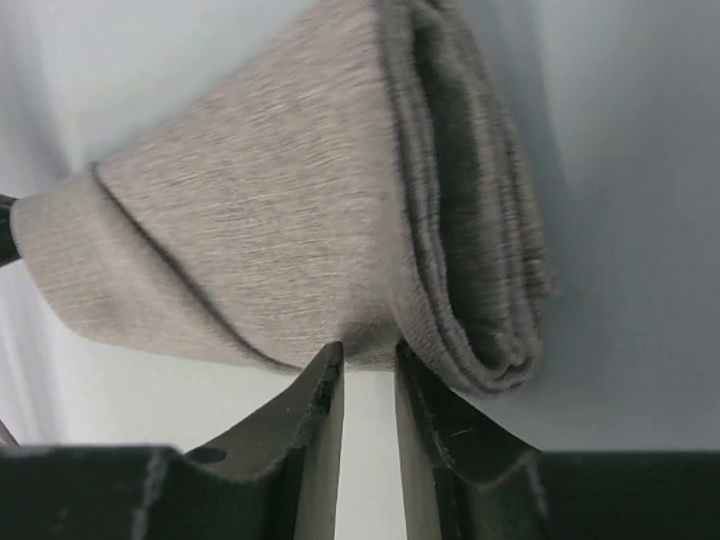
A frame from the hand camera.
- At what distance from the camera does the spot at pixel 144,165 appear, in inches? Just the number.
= 8.3
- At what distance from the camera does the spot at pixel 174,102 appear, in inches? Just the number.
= 9.2
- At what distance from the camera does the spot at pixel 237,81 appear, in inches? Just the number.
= 6.5
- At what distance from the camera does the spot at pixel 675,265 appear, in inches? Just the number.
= 4.5
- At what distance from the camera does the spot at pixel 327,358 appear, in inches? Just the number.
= 5.0
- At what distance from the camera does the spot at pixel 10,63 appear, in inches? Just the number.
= 14.0
